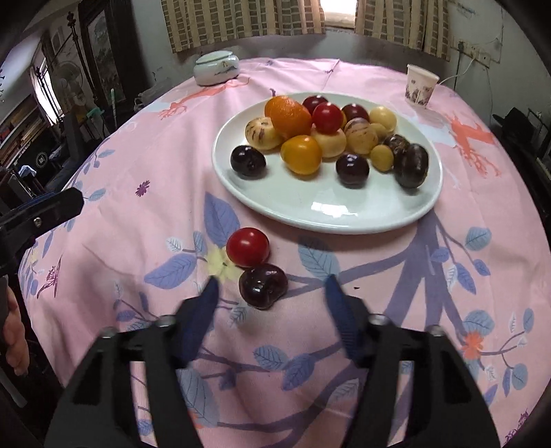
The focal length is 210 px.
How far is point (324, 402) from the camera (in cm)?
9.9
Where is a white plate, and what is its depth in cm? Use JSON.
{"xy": [318, 204], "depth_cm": 18.6}
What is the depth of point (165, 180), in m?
0.241
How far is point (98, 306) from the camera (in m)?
0.147
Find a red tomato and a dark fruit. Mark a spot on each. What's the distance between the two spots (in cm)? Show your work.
Red tomato: at (247, 247), depth ≈ 14.8 cm
Dark fruit: at (262, 283), depth ≈ 13.3 cm
Gap across the image ≈ 2.4 cm
Depth gap = 14.8 − 13.3 = 1.5 cm
Straight-line distance = √(gap across the image² + depth gap²) = √(2.4² + 1.5²) = 2.8 cm
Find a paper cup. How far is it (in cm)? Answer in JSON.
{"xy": [422, 81], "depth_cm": 25.9}
